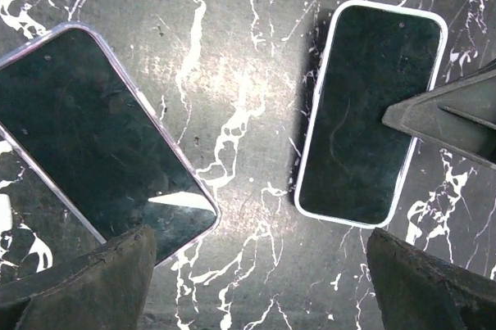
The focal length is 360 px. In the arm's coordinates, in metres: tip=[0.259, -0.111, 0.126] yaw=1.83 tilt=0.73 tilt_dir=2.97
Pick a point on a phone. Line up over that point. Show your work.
Phone: pixel (61, 100)
Going straight down, the gripper lands at: (208, 187)
Gap right in the picture: about -0.083 m
Gap up in the picture: about 0.056 m
Picture right, in the arm's axes = (cos(yaw), sin(yaw)) = (cos(1.83), sin(1.83)) = (-0.256, 0.967)
Picture up, in the arm's axes = (-sin(yaw), cos(yaw)) = (-0.967, -0.256)
Move = gap right * picture right + gap up * picture up = -0.083 * (-0.256, 0.967) + 0.056 * (-0.967, -0.256) = (-0.033, -0.095) m
New position = tip + move = (0.259, -0.111) + (-0.033, -0.095) = (0.226, -0.206) m
Length of the move = sqrt((-0.033)^2 + (-0.095)^2) = 0.101 m
Lined up before moving (within 0.02 m)? 0.101 >= 0.02, so no
